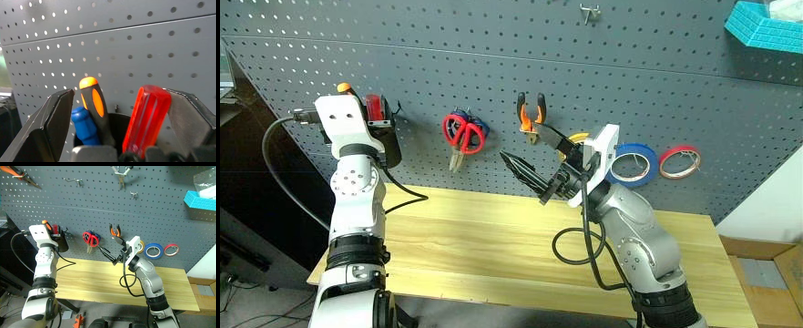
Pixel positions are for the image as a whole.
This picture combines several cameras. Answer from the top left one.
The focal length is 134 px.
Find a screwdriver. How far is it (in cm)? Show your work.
Pixel: (145, 116)
Opposite edges: (131, 116), (161, 125)
Apparent span = √((161 − 131)² + (125 − 116)²) = 31 px
Actual span ≈ 2.2 cm
Distance = focal length × actual span ÷ apparent span = 134 × 2.2 ÷ 31 = 9.5 cm
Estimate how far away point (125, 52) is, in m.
0.174
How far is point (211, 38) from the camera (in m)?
0.132
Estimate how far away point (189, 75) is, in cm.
15.0
